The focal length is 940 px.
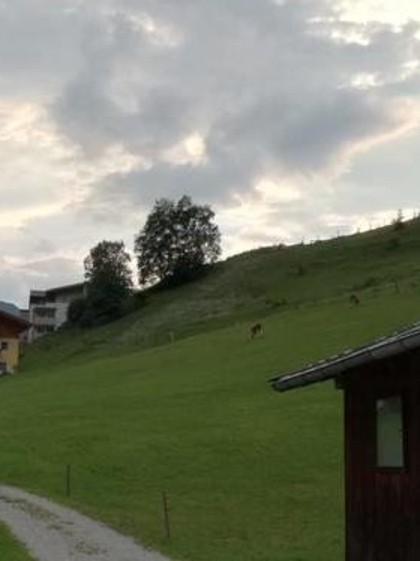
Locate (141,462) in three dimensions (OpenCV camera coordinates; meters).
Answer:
(-2.88, 7.72, 39.24)

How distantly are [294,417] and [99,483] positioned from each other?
485 inches

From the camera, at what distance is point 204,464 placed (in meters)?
38.2

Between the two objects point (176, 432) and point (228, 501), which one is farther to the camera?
point (176, 432)

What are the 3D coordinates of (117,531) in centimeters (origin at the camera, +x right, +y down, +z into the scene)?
(-264, 725, 2659)

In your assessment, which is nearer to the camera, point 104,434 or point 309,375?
point 309,375

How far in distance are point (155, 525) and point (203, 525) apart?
1429 millimetres

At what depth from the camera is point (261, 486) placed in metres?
33.9

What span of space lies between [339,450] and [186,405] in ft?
50.4

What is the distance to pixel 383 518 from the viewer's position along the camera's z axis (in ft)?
53.6

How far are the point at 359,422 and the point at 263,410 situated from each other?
30.8 meters

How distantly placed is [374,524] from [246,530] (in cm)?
1101

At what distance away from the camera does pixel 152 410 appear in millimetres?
52192

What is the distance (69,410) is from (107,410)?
2.97 m

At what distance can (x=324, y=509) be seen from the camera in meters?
30.4

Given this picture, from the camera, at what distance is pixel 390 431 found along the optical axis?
647 inches

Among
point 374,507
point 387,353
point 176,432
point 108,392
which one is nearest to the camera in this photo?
point 387,353

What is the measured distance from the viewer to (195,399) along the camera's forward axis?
2146 inches

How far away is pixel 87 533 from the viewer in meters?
26.0

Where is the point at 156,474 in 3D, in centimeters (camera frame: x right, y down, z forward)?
(-212, 777, 3709)

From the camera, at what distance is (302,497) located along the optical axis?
32.1 meters

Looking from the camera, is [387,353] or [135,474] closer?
[387,353]

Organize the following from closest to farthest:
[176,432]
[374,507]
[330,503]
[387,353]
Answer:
[387,353] → [374,507] → [330,503] → [176,432]
